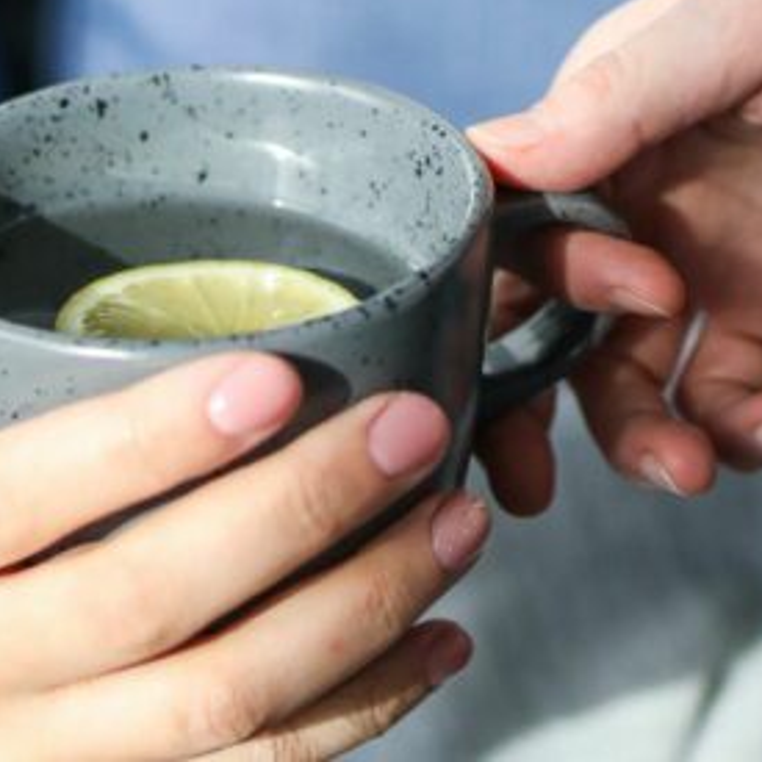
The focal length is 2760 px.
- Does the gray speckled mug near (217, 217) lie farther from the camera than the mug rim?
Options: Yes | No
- Yes
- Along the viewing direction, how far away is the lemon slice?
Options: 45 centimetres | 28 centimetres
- 45 centimetres
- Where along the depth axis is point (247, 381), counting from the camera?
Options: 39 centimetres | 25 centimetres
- 39 centimetres
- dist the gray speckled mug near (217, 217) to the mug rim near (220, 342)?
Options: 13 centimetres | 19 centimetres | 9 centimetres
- 9 centimetres
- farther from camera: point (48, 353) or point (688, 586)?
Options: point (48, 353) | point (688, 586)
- point (688, 586)
